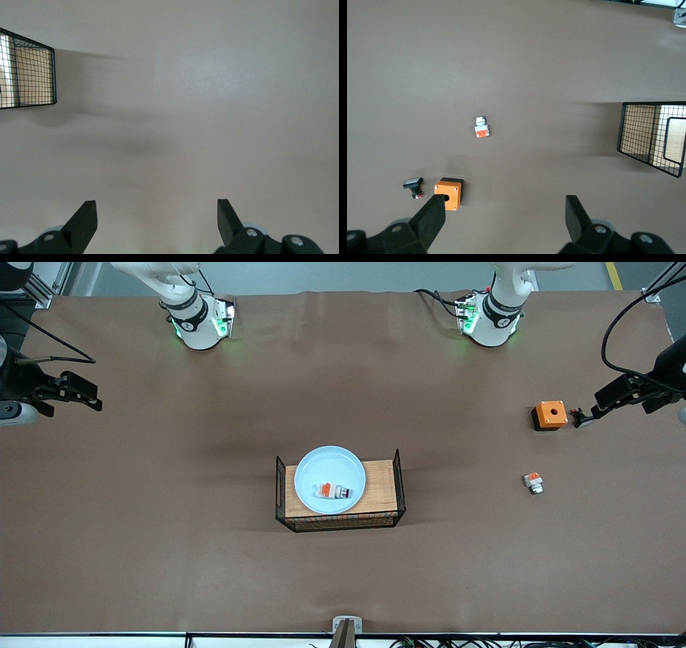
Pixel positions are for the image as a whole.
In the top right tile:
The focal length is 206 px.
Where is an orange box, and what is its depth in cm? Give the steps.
Location: (448, 193)
Edges: (446, 209), (449, 178)
Size in pixels = √((449 − 446)² + (209 − 178)²) = 31 px
Actual size ≈ 9.6 cm
Depth = focal length × actual size / size in pixels = 206 × 9.6 / 31 = 63.8 cm
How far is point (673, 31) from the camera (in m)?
0.617
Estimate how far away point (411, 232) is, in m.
0.102
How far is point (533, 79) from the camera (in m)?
0.632
